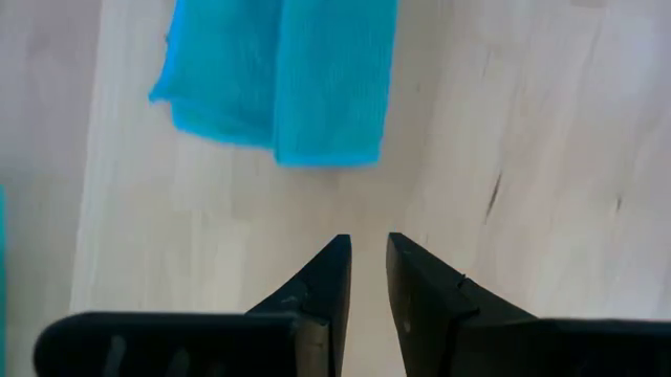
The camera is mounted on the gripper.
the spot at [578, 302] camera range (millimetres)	230
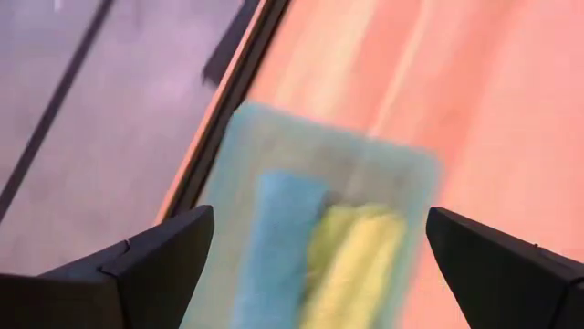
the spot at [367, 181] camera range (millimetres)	300
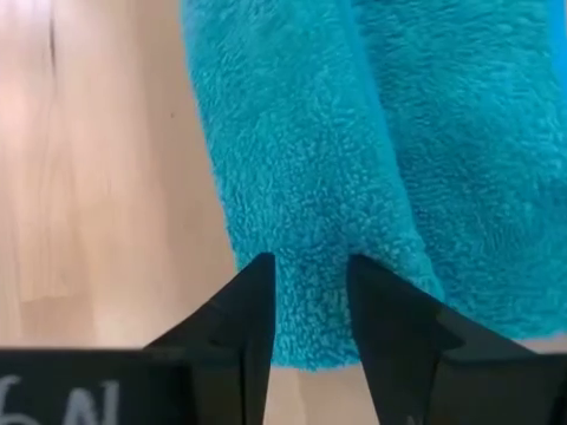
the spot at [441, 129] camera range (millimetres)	114
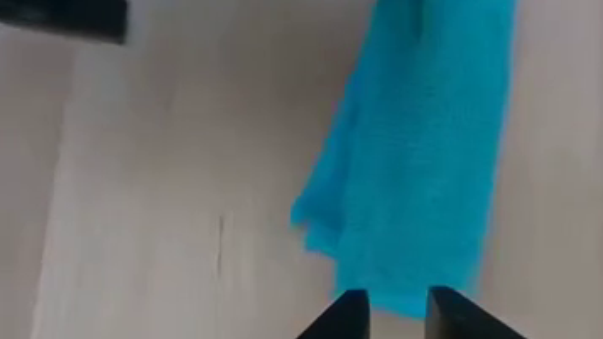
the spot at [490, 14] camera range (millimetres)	209
